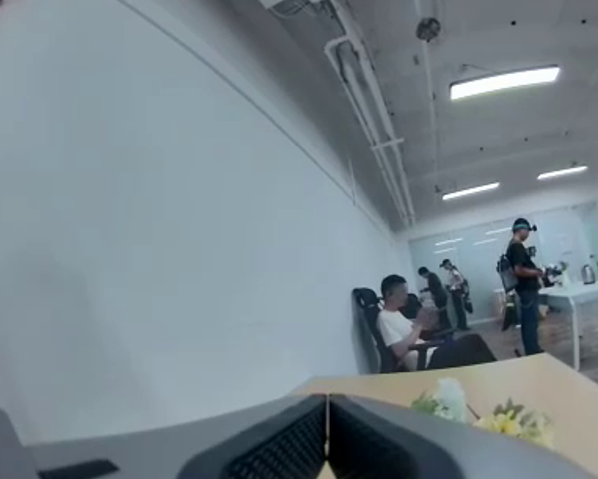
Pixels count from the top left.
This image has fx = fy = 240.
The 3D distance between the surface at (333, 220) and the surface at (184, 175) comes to 128.0 cm.
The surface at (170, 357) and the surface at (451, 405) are 68.0 cm apart.
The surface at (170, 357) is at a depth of 54.3 cm.
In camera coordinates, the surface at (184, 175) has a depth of 75.8 cm.
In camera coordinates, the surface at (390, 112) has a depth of 314.7 cm.
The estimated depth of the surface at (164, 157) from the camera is 70.2 cm.
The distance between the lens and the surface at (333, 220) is 186.1 cm.
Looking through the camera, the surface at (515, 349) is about 222.1 cm away.
